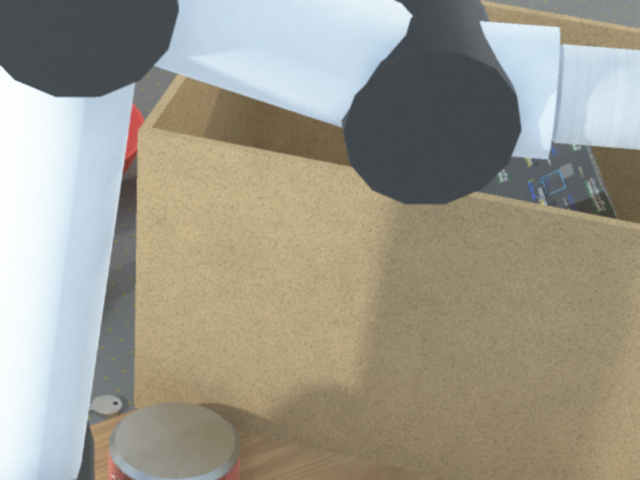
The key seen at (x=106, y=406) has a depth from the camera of 133 cm.
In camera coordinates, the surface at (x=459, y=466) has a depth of 129 cm.
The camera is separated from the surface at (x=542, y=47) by 99 cm.
